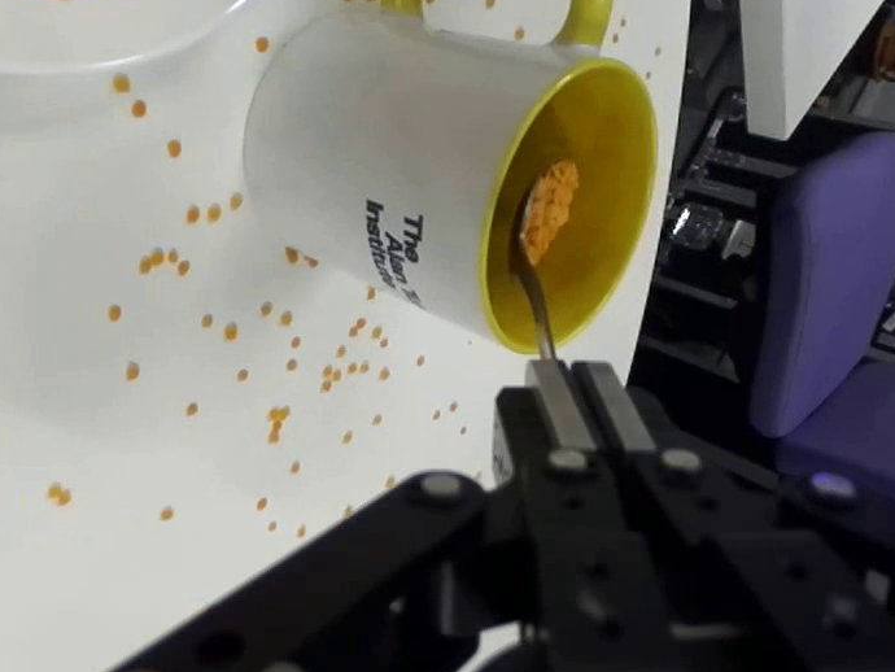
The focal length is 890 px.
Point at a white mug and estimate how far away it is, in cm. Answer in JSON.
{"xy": [413, 120], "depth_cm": 22.7}
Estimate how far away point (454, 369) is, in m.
0.399
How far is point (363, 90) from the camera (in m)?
0.241
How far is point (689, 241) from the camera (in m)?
1.994
